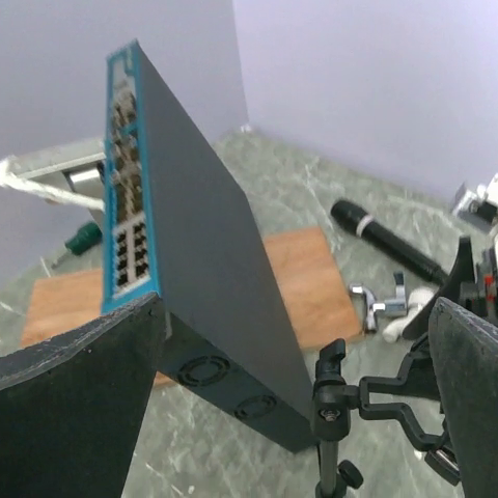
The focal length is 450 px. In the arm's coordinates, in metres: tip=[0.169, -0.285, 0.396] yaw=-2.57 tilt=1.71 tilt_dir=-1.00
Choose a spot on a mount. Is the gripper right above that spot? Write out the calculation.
Mount: at (333, 399)
Where the gripper would land: below the image
Error right in the image ≈ 0.014 m
Error up in the image ≈ 0.011 m
Image right, in the arm's axes = (cos(yaw), sin(yaw)) = (cos(-2.57), sin(-2.57)) = (-0.841, -0.541)
Image up, in the arm's axes = (-sin(yaw), cos(yaw)) = (0.541, -0.841)
Move = error right × image right + error up × image up = 0.014 × (-0.841, -0.541) + 0.011 × (0.541, -0.841) = (-0.006, -0.017) m
Target = tip + move = (0.169, -0.285) + (-0.006, -0.017) = (0.163, -0.302) m
Distance to move = √((-0.006)² + (-0.017)²) = 0.018 m
Lined up (within 0.02 m)? 0.018 < 0.02, so yes
